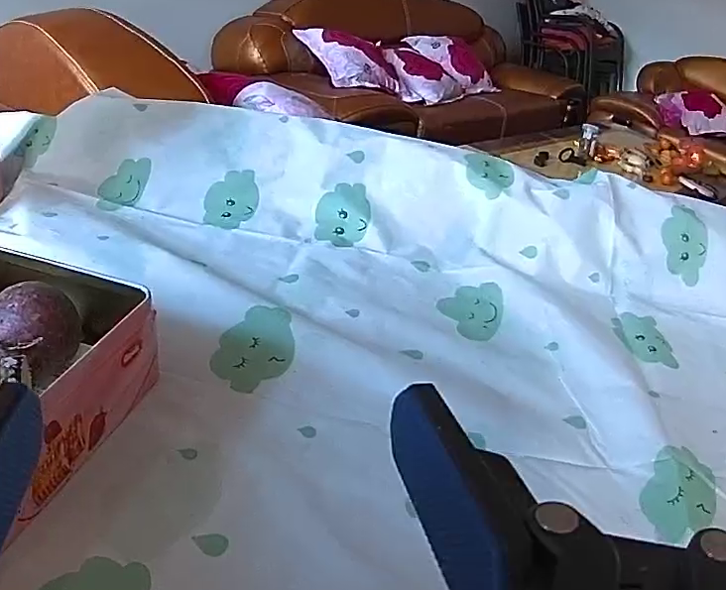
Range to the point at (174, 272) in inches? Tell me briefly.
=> Around 14.7 inches.
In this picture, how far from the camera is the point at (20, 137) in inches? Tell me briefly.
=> Somewhere near 19.9 inches.
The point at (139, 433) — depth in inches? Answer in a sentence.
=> That's 10.2 inches.
